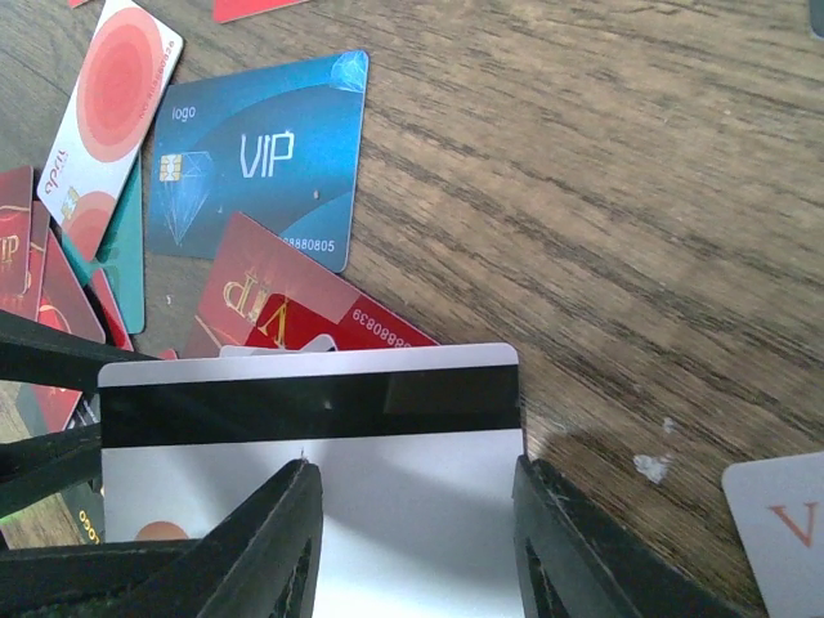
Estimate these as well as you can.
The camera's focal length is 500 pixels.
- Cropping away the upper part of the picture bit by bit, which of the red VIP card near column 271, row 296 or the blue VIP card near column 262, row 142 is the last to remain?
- The red VIP card
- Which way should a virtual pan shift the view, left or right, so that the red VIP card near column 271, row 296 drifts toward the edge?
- Right
